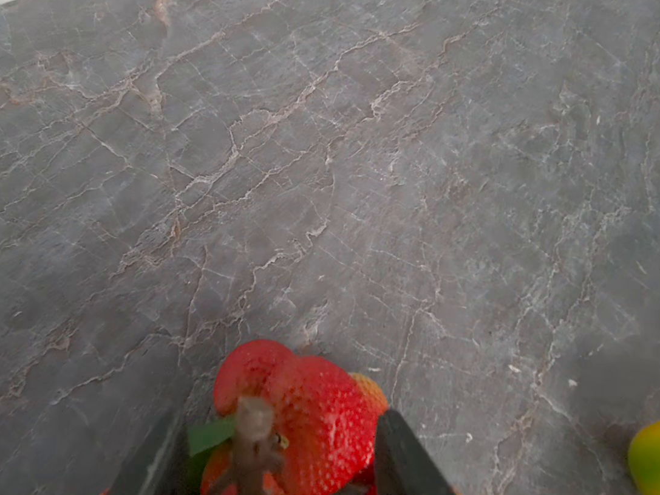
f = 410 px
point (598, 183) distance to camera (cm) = 28.1
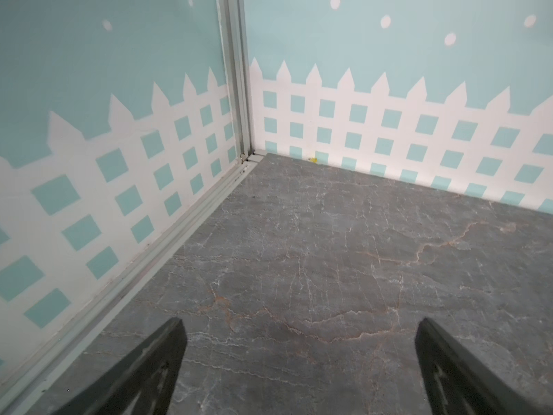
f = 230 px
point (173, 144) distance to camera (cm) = 37.2
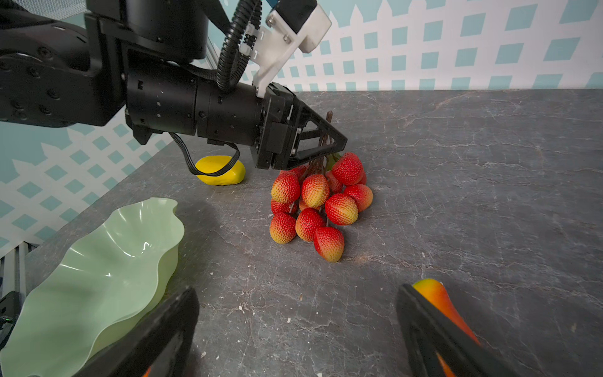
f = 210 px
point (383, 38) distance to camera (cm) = 45.9
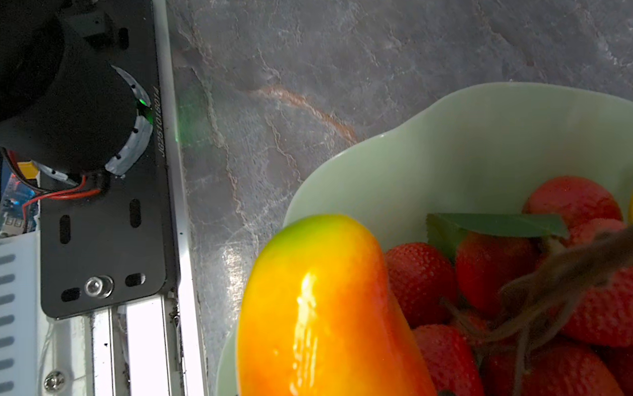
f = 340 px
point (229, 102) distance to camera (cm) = 22.5
